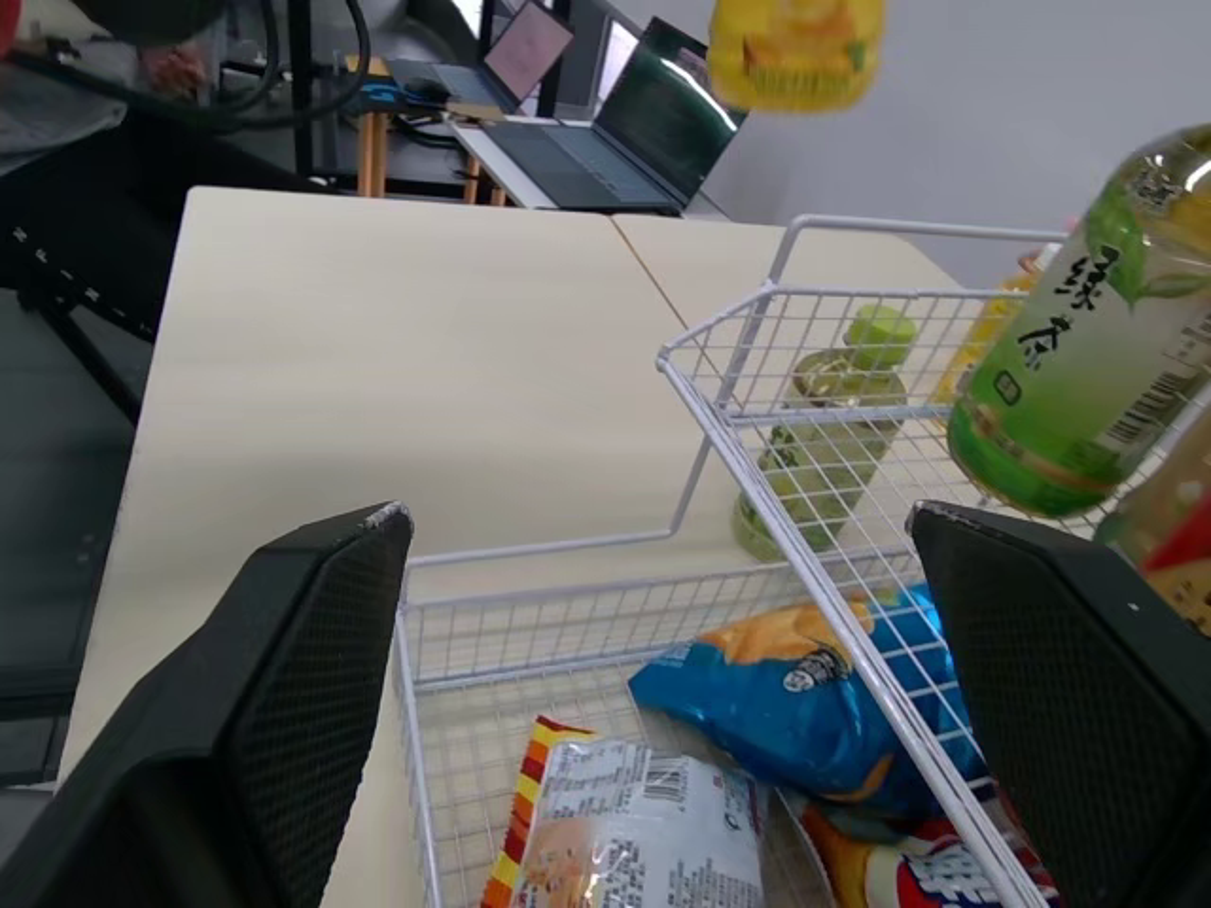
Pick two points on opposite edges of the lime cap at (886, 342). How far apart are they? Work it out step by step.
Physical size ≈ 3.1 cm
Edge pixels: (852, 325), (907, 353)
Size in the image = √((907 - 852)² + (353 - 325)²) = 62 px
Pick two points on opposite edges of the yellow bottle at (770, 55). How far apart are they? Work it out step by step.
Physical size ≈ 4.8 cm
Edge pixels: (708, 55), (878, 55)
Size in the image = 878 - 708 = 170 px
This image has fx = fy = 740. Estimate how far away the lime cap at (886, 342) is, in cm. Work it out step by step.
Depth = focal length × physical size / size in the image = 740 × 3.1 / 62 = 37.0 cm
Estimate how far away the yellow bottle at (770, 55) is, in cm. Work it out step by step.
Depth = focal length × physical size / size in the image = 740 × 4.8 / 170 = 20.9 cm
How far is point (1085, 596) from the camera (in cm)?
6.9
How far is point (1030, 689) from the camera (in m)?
0.076
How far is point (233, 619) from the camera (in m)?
0.067
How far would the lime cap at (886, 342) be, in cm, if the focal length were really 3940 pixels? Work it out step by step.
Depth = focal length × physical size / size in the image = 3940 × 3.1 / 62 = 197.0 cm
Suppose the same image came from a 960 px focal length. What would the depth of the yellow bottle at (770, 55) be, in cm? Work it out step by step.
Depth = focal length × physical size / size in the image = 960 × 4.8 / 170 = 27.1 cm
